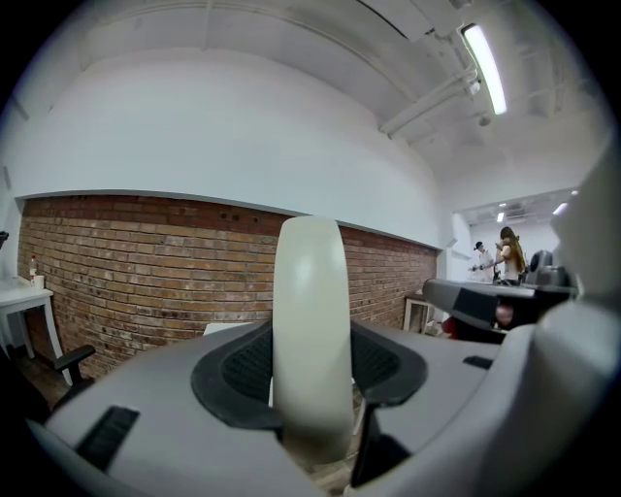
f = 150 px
[request] Report the depth value at the point at x=310, y=331. Answer in mm. Answer in JSON.
[reply] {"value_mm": 69}
[request] How far does the surface at x=224, y=281 lie from the point of view of this shot, in mm? Answer in JSON.
[reply] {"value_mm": 764}
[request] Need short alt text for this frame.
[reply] Fisheye gripper view of a pale, rounded object between black fingers in a room with a brick wall.
[request] What's the range from the camera to the surface at x=402, y=277, in mm? Answer in JSON.
[reply] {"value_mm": 1614}
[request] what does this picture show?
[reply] It shows a long off-white object up close between a gripper's black fingers, with a brick and white wall behind and people off to the right.
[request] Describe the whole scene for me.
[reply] A fisheye wrist view shows a pale, rounded upright object between two black gripper fingers, with a grey surface behind them. Beyond is a room with a brick lower wall, white upper wall and a white table at the left. People are standing in the background on the right, under bright ceiling lights.
[request] From this vantage point, how far off is the surface at x=321, y=236, in mm? Answer in JSON.
[reply] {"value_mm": 100}
